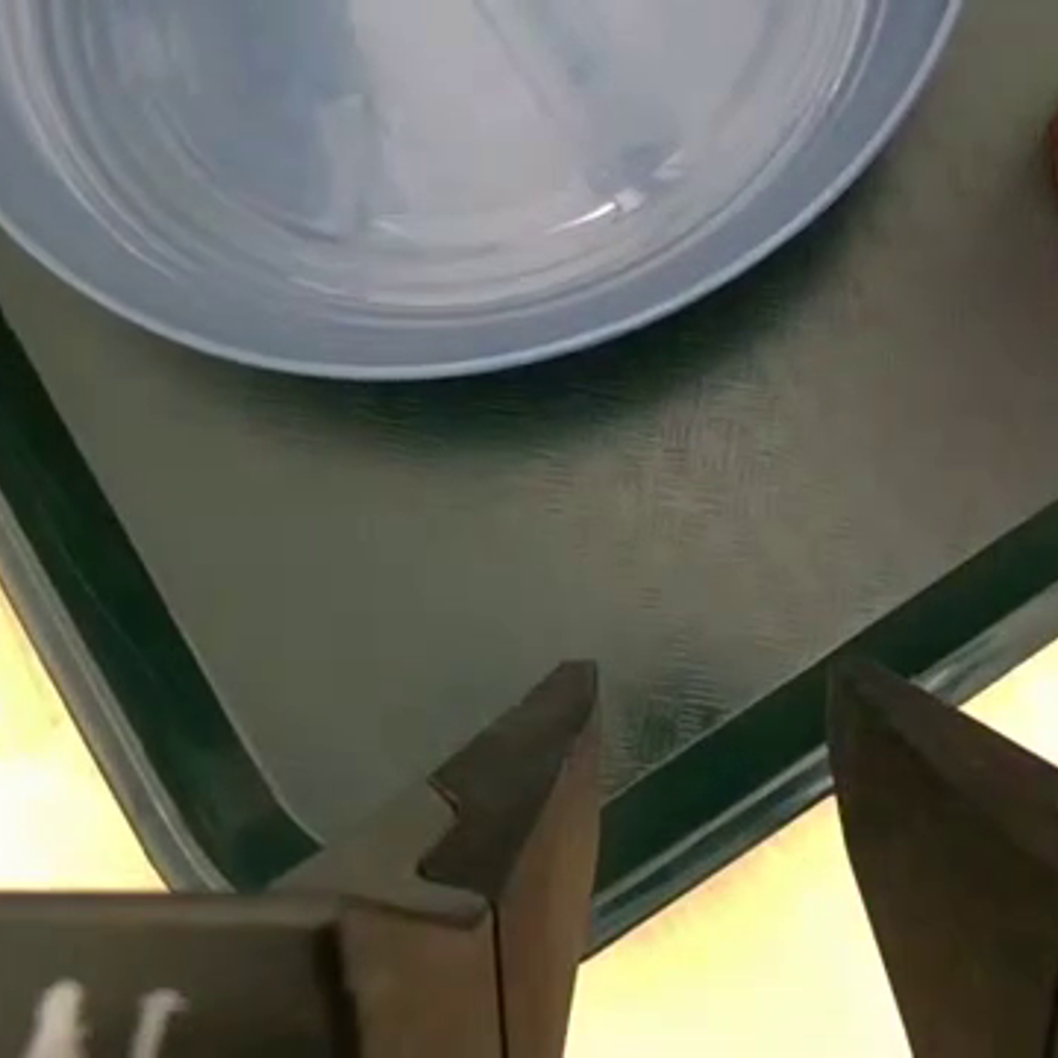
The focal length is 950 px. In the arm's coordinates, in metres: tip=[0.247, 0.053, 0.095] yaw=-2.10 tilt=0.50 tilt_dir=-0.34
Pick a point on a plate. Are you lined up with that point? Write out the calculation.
Plate: at (368, 189)
Where the gripper would land: (716, 680)
Gap right in the picture ≈ -0.077 m
Gap up in the picture ≈ 0.110 m
Picture right, in the arm's axes = (cos(yaw), sin(yaw)) = (cos(-2.10), sin(-2.10)) = (-0.505, -0.863)
Picture up, in the arm's axes = (-sin(yaw), cos(yaw)) = (0.863, -0.505)
Move = gap right * picture right + gap up * picture up = -0.077 * (-0.505, -0.863) + 0.110 * (0.863, -0.505) = (0.134, 0.011) m
New position = tip + move = (0.247, 0.053) + (0.134, 0.011) = (0.381, 0.064) m
Length of the move = sqrt(0.134^2 + 0.011^2) = 0.134 m
Lined up (within 0.02 m)? 0.134 >= 0.02, so no
